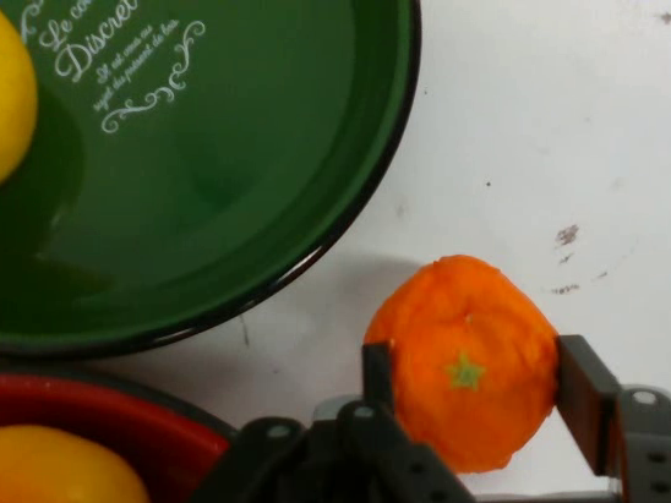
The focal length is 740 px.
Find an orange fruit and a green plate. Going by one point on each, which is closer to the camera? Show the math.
Orange fruit: at (473, 345), depth ≈ 19.2 cm
Green plate: at (217, 135), depth ≈ 25.9 cm
Depths: 19.2 < 25.9
Answer: orange fruit
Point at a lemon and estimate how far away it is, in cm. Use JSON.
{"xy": [0, 82], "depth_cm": 21.8}
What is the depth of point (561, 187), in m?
0.28
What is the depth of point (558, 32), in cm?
29.3
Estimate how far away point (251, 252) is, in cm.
24.4
